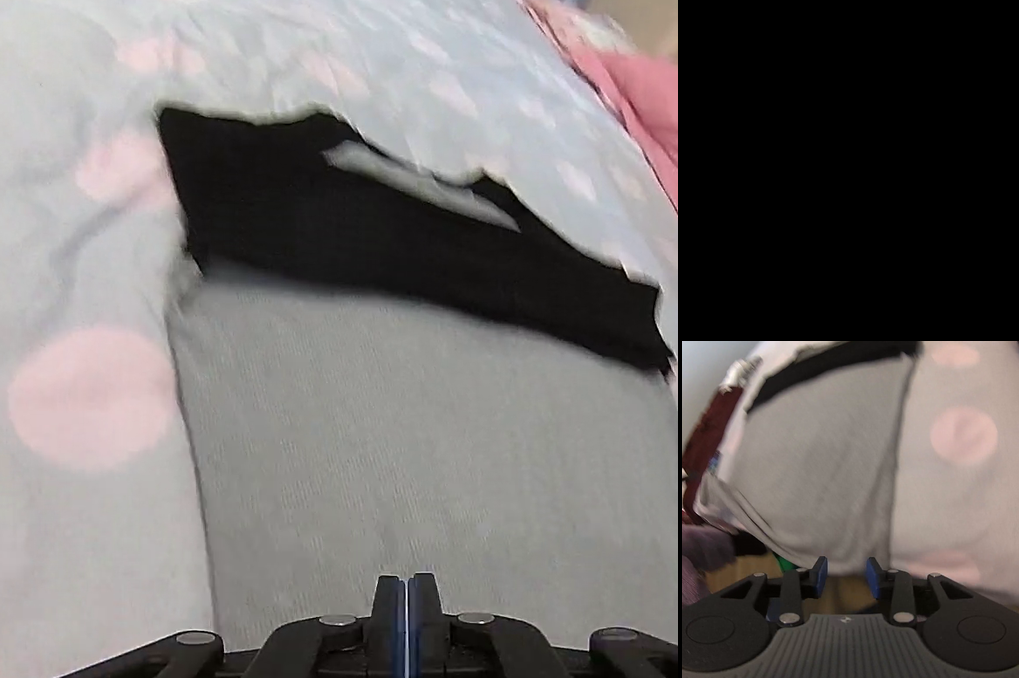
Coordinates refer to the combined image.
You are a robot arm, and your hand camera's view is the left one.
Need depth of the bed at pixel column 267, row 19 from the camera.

0.590 m

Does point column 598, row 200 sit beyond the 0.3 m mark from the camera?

Yep

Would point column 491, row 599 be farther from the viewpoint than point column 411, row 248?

Nope

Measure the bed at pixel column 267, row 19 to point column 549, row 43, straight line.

0.921 m

